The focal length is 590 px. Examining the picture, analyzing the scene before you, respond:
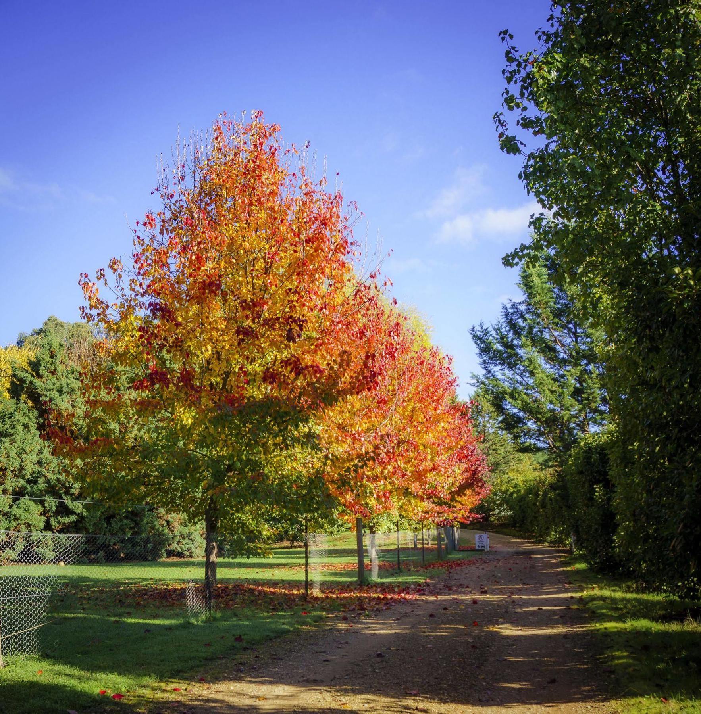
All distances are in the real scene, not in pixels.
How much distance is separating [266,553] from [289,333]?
18.8ft

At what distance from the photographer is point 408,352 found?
18.9 meters

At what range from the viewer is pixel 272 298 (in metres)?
11.0

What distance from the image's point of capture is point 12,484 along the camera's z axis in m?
26.2

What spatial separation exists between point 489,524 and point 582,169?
58420mm

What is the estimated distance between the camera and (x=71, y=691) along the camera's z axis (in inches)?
272

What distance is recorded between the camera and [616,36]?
7.44 m

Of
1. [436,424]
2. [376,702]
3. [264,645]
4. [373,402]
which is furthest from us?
[436,424]

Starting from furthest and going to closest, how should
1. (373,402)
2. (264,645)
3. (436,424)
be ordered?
(436,424), (373,402), (264,645)

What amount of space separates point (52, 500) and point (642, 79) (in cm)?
2777

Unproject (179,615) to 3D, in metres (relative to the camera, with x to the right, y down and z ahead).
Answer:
(-3.68, 5.56, 12.71)

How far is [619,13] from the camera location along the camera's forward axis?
289 inches

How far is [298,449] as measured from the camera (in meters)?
12.5

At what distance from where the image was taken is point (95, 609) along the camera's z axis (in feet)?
45.8

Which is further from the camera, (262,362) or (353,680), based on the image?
(262,362)

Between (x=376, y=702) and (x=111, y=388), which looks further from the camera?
(x=111, y=388)

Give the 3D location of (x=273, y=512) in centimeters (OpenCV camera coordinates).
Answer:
(-156, 315, 1201)

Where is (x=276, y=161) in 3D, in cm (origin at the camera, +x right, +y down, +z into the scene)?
(-147, -391, 1183)

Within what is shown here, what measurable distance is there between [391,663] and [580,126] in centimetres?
781

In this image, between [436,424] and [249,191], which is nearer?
[249,191]

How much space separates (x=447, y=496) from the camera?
23.8 m

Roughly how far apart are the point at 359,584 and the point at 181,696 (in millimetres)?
12521

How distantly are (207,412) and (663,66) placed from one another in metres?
8.48
